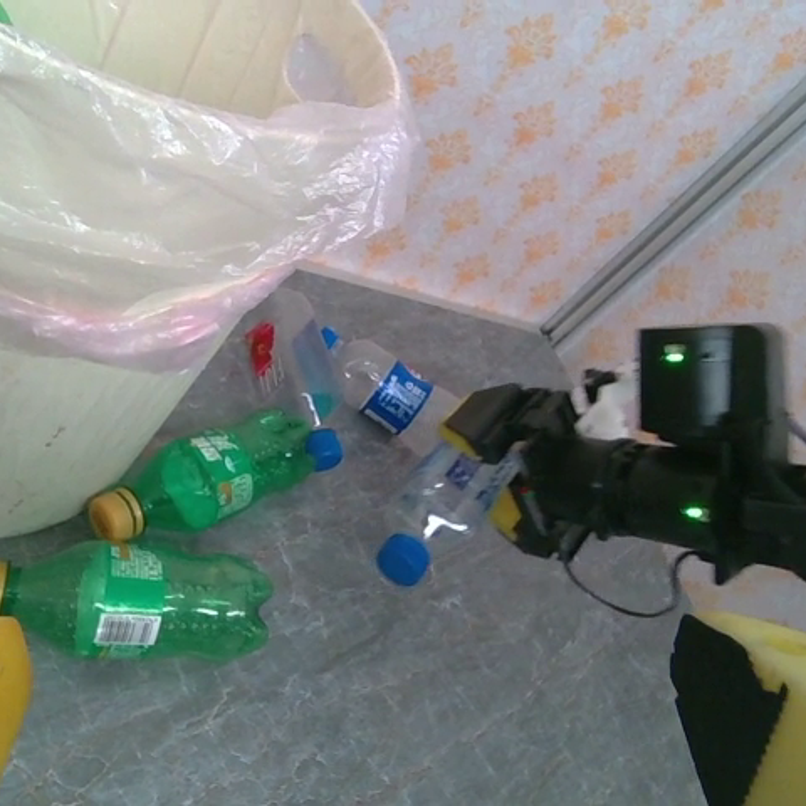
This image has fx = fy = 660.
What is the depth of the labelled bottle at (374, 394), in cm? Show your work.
Actual size: about 5.5 cm
Edge pixels: (362, 413), (397, 362)
Apparent size = sqrt((397 - 362)^2 + (413 - 362)^2) = 62 px
Distance = focal length * actual size / apparent size = 660 * 5.5 / 62 = 58.5 cm
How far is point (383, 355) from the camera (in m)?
0.595
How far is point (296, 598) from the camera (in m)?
0.459
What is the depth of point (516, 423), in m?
0.430
